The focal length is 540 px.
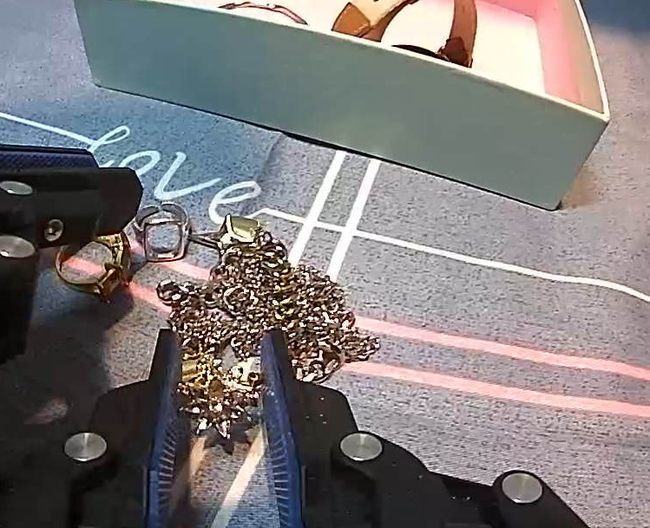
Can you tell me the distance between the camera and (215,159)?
0.18 m

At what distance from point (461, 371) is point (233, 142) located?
0.374 ft

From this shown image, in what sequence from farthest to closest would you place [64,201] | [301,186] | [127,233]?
[301,186]
[127,233]
[64,201]

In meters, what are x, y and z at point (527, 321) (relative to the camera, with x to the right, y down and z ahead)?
(0.065, 0.019, 0.160)

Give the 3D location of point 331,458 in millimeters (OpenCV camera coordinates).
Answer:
(2, 31, 82)

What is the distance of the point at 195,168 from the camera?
7.06 inches

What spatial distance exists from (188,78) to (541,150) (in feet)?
0.43

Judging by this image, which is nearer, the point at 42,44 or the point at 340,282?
the point at 340,282

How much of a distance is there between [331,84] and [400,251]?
6.1 centimetres

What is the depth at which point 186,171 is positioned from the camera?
178 millimetres

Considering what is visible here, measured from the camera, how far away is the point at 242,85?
184mm

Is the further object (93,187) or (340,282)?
(340,282)

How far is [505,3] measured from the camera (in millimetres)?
269

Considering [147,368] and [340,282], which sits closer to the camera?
[147,368]

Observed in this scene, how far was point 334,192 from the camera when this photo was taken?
0.19 metres

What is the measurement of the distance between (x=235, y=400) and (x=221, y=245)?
0.05m

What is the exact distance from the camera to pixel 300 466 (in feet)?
0.26

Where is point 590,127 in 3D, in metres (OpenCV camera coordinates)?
(0.091, -0.042, 0.158)

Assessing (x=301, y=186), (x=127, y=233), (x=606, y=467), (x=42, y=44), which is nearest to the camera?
(x=606, y=467)

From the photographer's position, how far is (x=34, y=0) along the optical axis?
237mm

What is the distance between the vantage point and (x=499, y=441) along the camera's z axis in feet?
0.45

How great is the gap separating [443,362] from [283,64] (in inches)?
4.30

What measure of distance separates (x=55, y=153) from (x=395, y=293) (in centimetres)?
10.8
